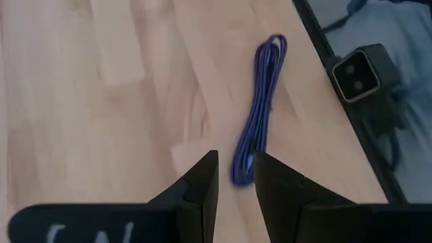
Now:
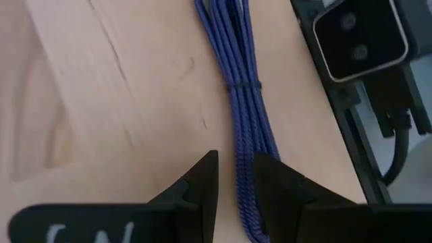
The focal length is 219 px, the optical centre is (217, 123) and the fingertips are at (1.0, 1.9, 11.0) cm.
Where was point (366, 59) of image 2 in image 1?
[361, 88]
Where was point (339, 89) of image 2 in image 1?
[353, 107]
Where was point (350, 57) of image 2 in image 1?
[353, 87]
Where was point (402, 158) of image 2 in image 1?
[397, 151]
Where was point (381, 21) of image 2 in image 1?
[365, 69]
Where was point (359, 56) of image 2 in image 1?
[358, 87]
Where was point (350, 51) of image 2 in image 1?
[353, 84]
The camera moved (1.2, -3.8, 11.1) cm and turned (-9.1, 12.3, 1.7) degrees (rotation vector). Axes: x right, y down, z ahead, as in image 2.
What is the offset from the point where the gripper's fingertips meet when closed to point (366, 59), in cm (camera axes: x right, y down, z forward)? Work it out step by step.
In image 1: (361, 88)
Lens distortion: small
Without the rotation = (361, 88) rotated by (9.1, -12.3, -1.7) degrees = (304, 53)
Parallax in x = 304 - 366 = -62 px
Pixels from centre = 304 - 217 = 87 px
Depth = (focal length * move right - pixels from centre * move ahead) / parallax = (219 * 1.2 - 87 * 11.1) / (-62) = (262.8 - 965.7) / (-62) = -702.9 / (-62) = 11.3 cm
Right of the camera = (x - centre x) * depth / focal length = (366 - 217) * 11.3 / 219 = 7.7 cm
Down from the camera = (y - centre y) * depth / focal length = (59 - 123) * 11.3 / 219 = -3.3 cm
Offset = (right, down, depth) - fingertips = (7.7, -3.3, 11.3) - (1.0, 1.9, 11.0) = (6.7, -5.2, 0.3) cm
Between the fingers? no
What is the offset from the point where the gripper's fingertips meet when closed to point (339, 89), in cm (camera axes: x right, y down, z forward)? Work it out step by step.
In image 1: (353, 107)
Lens distortion: small
Without the rotation = (353, 107) rotated by (9.1, -12.3, -1.7) degrees = (296, 72)
Parallax in x = 296 - 339 = -43 px
Pixels from centre = 296 - 217 = 79 px
Depth = (focal length * move right - pixels from centre * move ahead) / parallax = (219 * 1.2 - 79 * 11.1) / (-43) = (262.8 - 876.9) / (-43) = -614.1 / (-43) = 14.3 cm
Right of the camera = (x - centre x) * depth / focal length = (339 - 217) * 14.3 / 219 = 8.0 cm
Down from the camera = (y - centre y) * depth / focal length = (89 - 123) * 14.3 / 219 = -2.2 cm
Offset = (right, down, depth) - fingertips = (8.0, -2.2, 14.3) - (1.0, 1.9, 11.0) = (7.0, -4.1, 3.3) cm
Between the fingers? no
